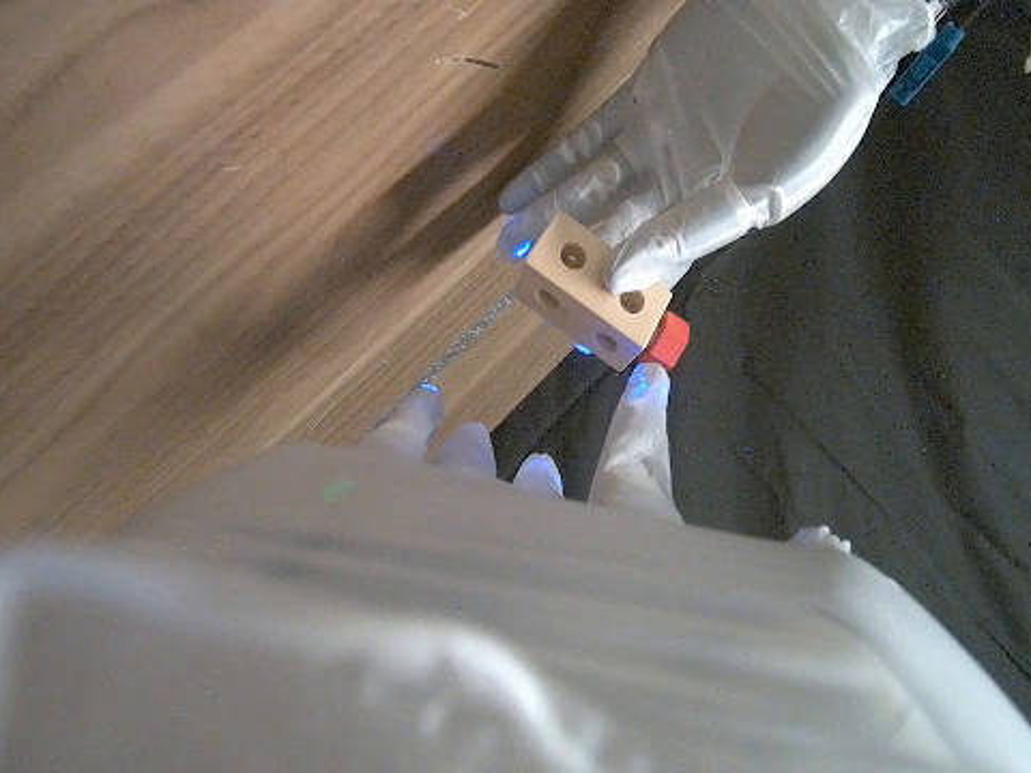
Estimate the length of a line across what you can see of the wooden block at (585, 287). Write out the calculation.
Real size ≈ 6.7 cm
Endpoints: (533, 250), (652, 335)
Size in pixels = sqrt((652 - 533)^2 + (335 - 250)^2) = 146 px
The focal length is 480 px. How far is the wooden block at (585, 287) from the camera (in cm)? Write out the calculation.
Distance = focal length * real size / size in pixels = 480 * 6.7 / 146 = 22.0 cm
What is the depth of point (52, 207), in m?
0.140
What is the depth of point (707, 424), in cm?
65.6
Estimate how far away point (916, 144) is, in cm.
77.1
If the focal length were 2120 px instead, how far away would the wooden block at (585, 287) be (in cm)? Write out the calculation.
Distance = focal length * real size / size in pixels = 2120 * 6.7 / 146 = 97.3 cm
